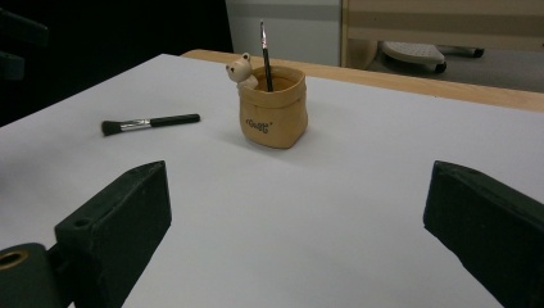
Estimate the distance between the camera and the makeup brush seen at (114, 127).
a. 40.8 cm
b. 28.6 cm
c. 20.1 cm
a
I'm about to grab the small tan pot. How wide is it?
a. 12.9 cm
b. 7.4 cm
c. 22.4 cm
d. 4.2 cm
b
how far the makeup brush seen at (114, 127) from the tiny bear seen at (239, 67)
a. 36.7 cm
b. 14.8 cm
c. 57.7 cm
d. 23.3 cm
d
